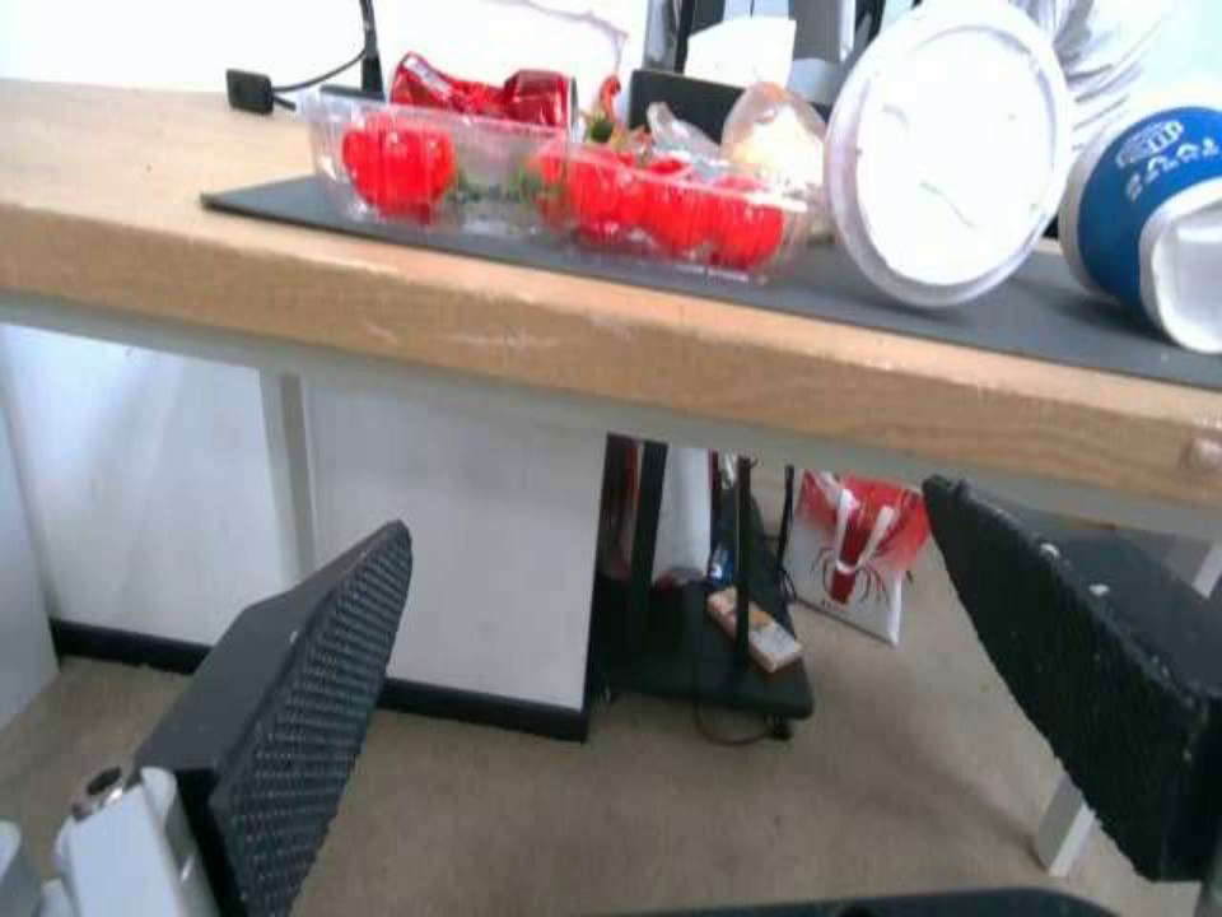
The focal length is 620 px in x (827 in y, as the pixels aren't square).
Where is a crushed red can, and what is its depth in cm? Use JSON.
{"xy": [536, 97], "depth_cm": 38.9}
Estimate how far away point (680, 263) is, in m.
0.232
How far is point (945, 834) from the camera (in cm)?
103.8
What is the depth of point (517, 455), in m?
0.909
